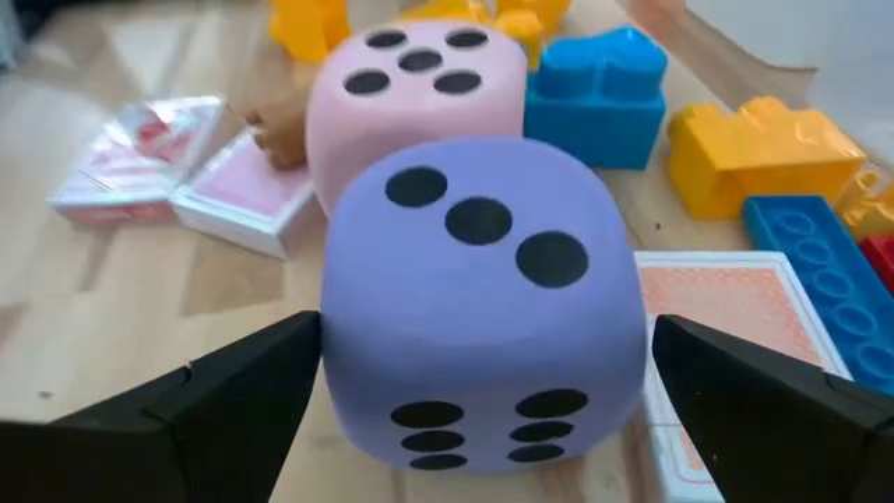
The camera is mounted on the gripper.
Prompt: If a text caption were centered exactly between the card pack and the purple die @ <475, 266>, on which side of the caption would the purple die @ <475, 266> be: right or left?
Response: left

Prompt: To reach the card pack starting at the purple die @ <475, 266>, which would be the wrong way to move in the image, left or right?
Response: left

